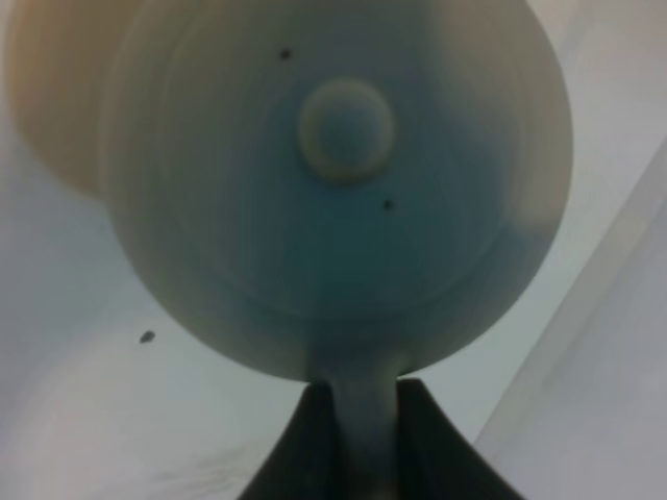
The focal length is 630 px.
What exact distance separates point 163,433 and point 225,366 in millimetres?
54

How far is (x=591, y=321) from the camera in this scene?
51.7cm

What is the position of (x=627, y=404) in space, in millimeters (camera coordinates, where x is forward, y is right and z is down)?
(534, 249, 128)

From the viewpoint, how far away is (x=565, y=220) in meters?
0.433

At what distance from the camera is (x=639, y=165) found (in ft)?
1.463

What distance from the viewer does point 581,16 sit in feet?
1.084

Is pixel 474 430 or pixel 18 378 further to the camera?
pixel 474 430

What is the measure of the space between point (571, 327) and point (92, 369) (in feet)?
1.242

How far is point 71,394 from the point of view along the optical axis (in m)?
0.303

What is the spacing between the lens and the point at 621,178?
17.52 inches

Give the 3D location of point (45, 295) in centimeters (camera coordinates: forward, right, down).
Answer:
(26.0, -11.8, 1.7)

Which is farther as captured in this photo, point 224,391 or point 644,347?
point 644,347

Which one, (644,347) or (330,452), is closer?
(330,452)

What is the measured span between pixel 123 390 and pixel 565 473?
0.433 meters

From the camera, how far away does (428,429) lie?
0.095 m

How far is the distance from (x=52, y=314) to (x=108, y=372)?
51mm

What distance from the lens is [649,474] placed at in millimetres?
543
